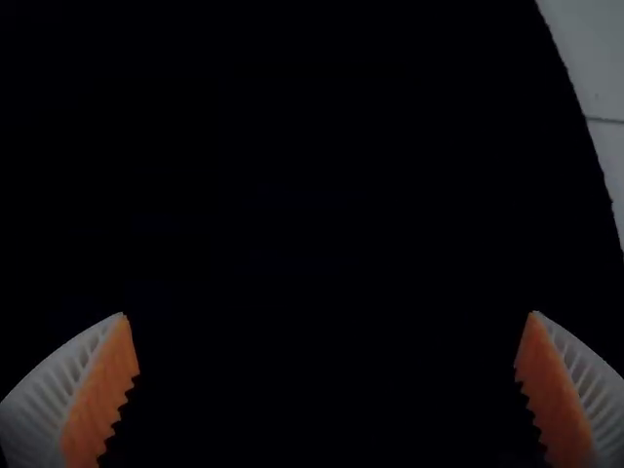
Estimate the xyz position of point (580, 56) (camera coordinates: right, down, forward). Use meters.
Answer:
(0.189, -0.136, 0.323)

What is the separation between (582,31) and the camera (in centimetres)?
33.5

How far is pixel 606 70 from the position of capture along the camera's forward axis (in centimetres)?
32.1

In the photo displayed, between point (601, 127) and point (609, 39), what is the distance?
0.105 meters

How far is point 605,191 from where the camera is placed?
262mm

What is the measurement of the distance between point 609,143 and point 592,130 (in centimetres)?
1.5

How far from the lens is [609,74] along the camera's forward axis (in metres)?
0.320

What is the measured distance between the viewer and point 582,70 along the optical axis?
31.7cm

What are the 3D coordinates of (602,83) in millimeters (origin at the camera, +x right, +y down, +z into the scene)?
(200, -114, 315)

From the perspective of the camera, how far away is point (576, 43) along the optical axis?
0.328 m

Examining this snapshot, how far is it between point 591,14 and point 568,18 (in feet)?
0.106

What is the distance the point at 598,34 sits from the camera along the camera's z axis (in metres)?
0.337

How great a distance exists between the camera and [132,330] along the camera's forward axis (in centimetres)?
21.9

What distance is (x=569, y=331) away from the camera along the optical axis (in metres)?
0.230

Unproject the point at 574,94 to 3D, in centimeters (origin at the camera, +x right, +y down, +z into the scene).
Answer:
(15.9, -9.3, 28.7)
